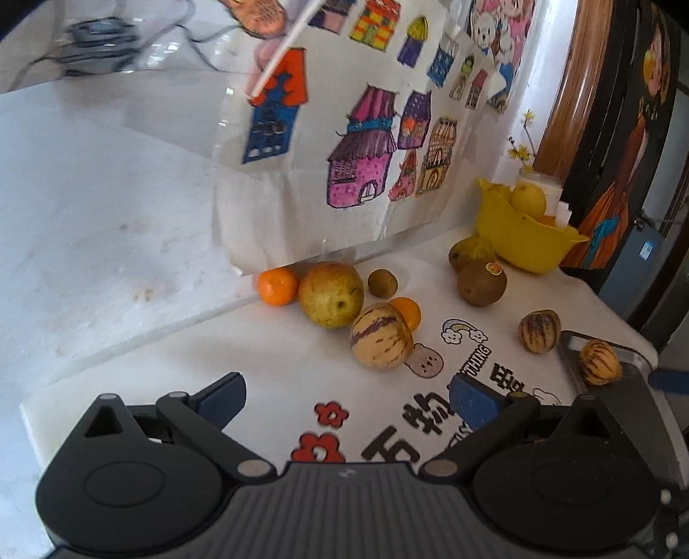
When the yellow bowl at (534, 247) and the striped melon at (381, 340) are compared by camera distance, the farther is the yellow bowl.
The striped melon at (381, 340) measures 4.2 centimetres across.
